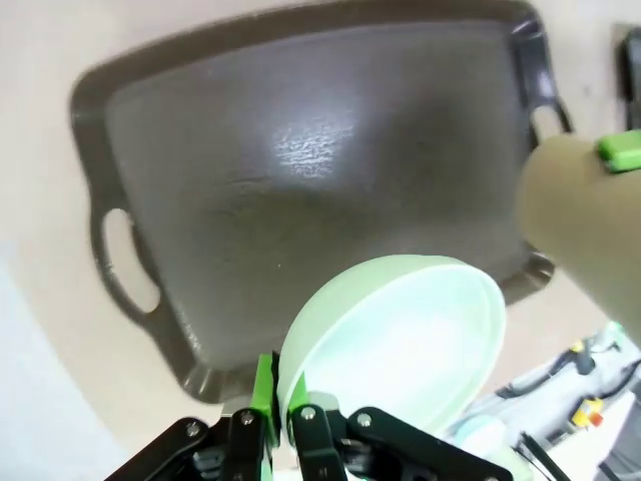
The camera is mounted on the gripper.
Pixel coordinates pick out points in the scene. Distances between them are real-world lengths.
As the crow flies, the spot at pixel 253,314 to the spot at pixel 158,279 is 3.3 inches.
As the crow flies, the spot at pixel 140,220 to the spot at pixel 401,367 is 8.2 inches.
As the crow flies, the spot at pixel 529,66 to the spot at pixel 141,463 is 15.0 inches.
